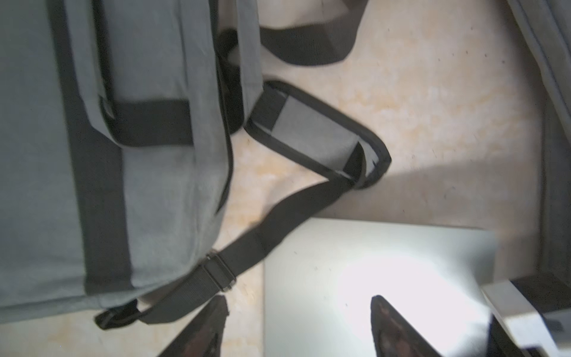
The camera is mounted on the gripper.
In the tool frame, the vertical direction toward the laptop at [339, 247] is down.
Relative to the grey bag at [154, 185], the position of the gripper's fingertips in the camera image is lower.
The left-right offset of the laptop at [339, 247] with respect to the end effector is 6 cm to the right.
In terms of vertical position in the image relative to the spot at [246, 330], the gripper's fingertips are further up.
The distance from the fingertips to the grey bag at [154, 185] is 13 cm.
